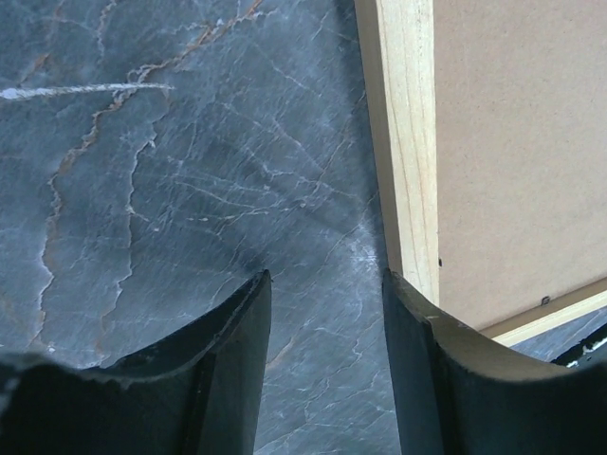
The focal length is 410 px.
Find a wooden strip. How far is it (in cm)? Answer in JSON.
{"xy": [395, 23], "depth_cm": 10.0}
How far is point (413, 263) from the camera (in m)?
0.154
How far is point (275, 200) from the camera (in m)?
0.136
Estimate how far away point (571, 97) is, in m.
0.141
